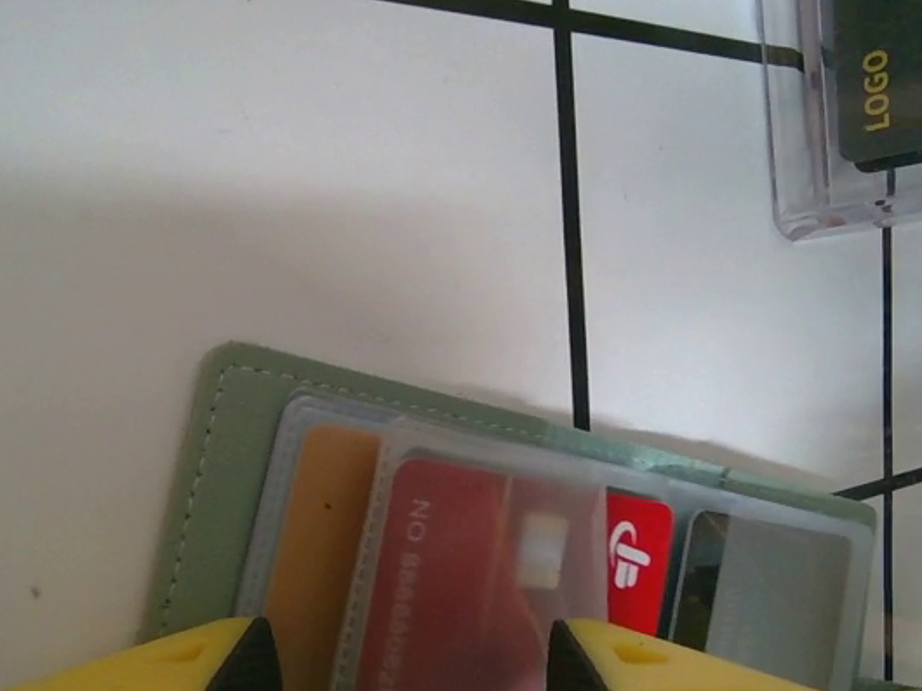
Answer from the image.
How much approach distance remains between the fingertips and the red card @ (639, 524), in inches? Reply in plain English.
The axial distance from the jaws to the red card @ (639, 524) is 1 inch.

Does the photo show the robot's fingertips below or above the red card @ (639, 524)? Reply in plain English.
The robot's fingertips appear below the red card @ (639, 524) in the photo.

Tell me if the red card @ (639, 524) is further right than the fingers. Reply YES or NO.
YES

